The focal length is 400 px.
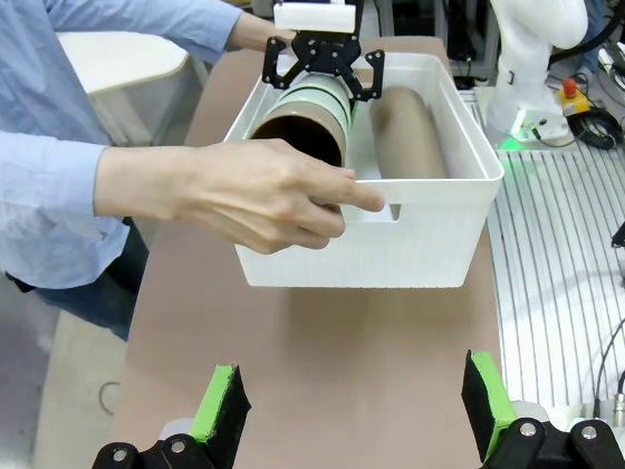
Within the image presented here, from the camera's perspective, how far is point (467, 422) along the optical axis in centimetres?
48.9

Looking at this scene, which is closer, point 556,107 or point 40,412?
point 556,107

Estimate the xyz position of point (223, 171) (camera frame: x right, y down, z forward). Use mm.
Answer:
(-61, -43, 271)

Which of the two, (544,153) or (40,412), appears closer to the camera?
(544,153)

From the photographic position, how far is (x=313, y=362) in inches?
22.52

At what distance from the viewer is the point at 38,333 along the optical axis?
1.727 meters

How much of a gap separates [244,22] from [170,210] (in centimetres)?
40.4

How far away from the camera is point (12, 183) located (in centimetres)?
27.5

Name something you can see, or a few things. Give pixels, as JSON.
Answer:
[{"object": "tan cup", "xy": [405, 128]}]

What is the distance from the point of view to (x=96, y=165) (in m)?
0.279

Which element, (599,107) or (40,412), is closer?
(599,107)

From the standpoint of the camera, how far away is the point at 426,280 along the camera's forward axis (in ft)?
1.413

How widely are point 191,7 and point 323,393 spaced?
24.01 inches

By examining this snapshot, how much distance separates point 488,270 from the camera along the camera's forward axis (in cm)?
60.1

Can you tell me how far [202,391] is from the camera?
57.1 cm

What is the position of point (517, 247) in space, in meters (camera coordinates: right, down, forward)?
(0.420, 0.024, 0.760)

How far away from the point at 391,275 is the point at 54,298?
0.753 meters

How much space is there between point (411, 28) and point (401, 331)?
72.94 inches
